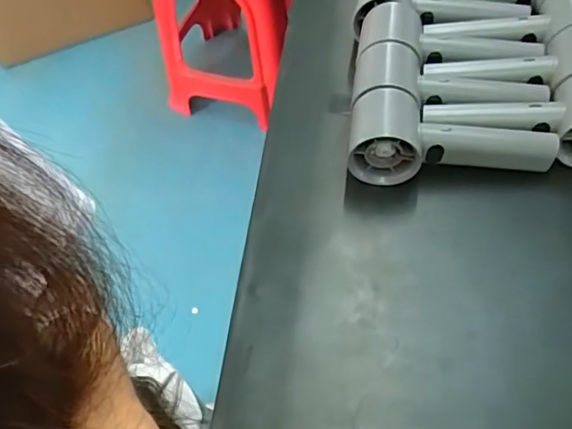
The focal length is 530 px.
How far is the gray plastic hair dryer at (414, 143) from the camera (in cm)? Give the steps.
Endpoints: (349, 136), (558, 136)
True size ≈ 16.7 cm
Size in pixels = 558 - 349 = 209 px
Depth = focal length * true size / size in pixels = 530 * 16.7 / 209 = 42.3 cm
